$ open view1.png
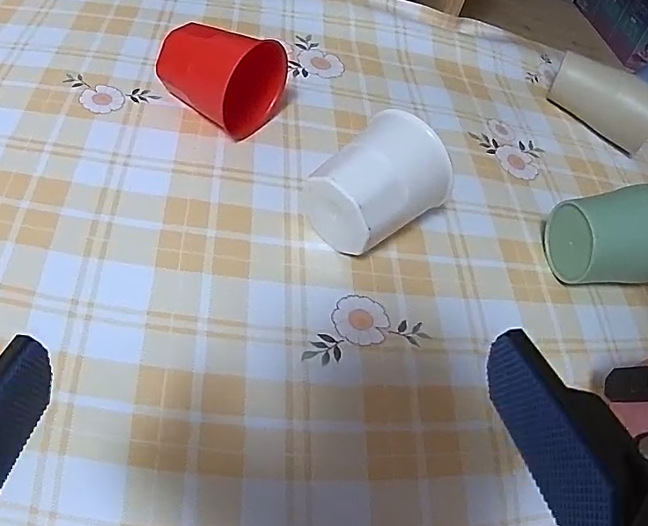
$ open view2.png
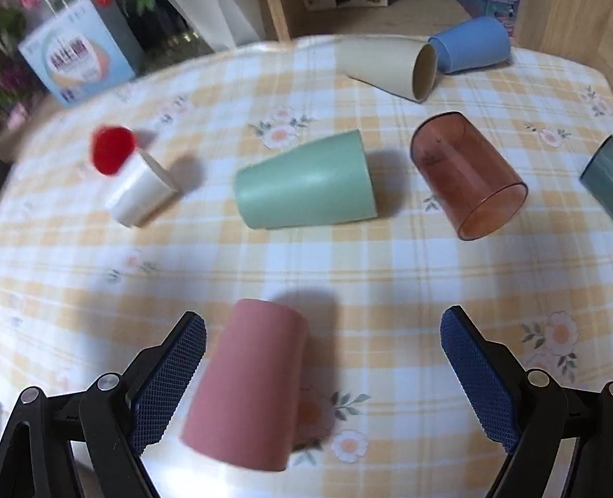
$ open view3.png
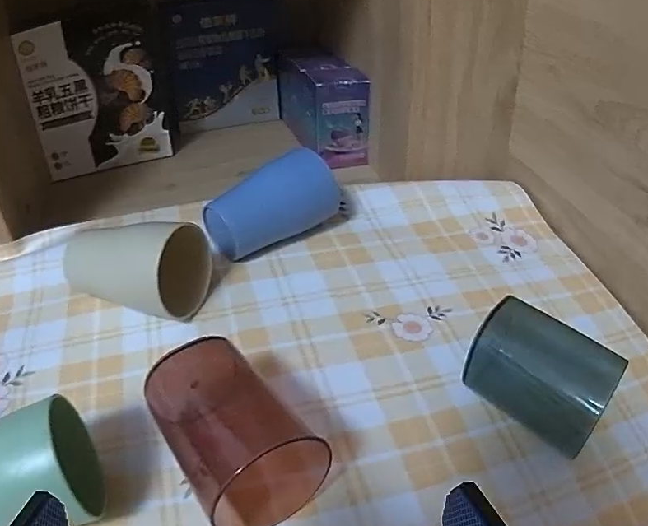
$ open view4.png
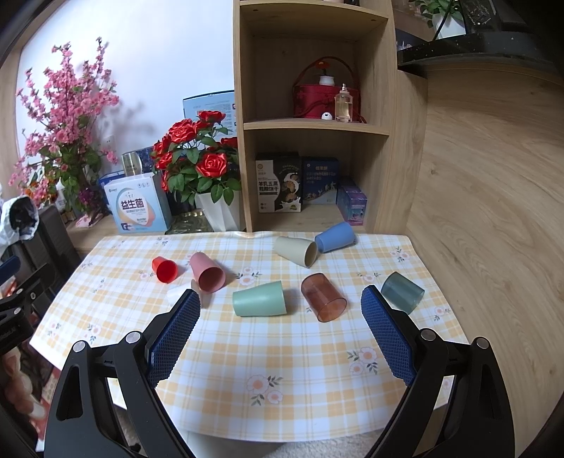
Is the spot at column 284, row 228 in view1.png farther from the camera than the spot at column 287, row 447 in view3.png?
yes
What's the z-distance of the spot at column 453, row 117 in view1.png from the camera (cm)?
41.0
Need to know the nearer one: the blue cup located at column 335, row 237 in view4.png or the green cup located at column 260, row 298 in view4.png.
green cup
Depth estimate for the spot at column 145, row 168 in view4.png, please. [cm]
75.6
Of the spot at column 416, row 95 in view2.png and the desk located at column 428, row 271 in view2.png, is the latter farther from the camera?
no
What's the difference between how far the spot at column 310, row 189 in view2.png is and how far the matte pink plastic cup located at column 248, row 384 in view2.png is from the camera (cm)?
5.5
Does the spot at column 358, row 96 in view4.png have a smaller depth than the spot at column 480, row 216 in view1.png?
no
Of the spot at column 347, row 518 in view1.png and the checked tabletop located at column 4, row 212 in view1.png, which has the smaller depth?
spot at column 347, row 518 in view1.png
